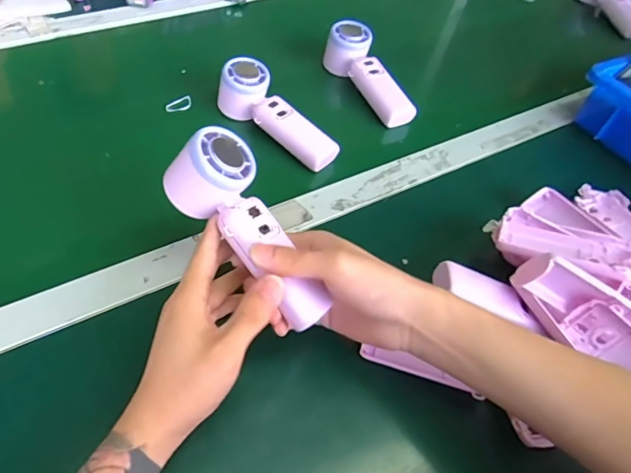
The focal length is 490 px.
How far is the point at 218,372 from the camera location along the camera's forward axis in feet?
1.02

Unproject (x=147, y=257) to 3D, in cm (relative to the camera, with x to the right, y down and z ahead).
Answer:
(-15.7, 1.9, 43.5)

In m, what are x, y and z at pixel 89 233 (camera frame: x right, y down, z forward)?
(-0.462, -0.006, 0.935)

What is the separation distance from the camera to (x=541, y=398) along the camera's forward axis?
13.09 inches

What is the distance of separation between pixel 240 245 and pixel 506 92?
3.487 feet

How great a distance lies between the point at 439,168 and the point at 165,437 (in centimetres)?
41.6

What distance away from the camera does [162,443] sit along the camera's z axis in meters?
0.30

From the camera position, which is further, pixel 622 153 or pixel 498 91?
pixel 498 91

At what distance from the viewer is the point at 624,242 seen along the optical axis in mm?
493

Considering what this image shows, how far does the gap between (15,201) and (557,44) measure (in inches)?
43.41

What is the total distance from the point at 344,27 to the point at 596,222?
0.38 metres

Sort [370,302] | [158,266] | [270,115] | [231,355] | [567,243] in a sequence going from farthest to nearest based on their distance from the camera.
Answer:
1. [270,115]
2. [567,243]
3. [158,266]
4. [370,302]
5. [231,355]

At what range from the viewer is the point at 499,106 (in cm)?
126.6

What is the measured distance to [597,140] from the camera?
2.120ft

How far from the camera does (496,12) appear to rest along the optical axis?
3.646ft

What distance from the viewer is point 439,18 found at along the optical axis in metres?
1.14

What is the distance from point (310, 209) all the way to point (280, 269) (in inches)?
6.94

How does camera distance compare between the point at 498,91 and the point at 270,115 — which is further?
the point at 498,91

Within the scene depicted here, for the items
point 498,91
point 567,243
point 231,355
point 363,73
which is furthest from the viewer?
point 498,91

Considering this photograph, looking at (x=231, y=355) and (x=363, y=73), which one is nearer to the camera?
(x=231, y=355)

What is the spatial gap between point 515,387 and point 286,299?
0.511 ft

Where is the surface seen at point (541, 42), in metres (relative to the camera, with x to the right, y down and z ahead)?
(0.458, -0.406, 1.058)

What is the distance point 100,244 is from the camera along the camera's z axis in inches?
37.36
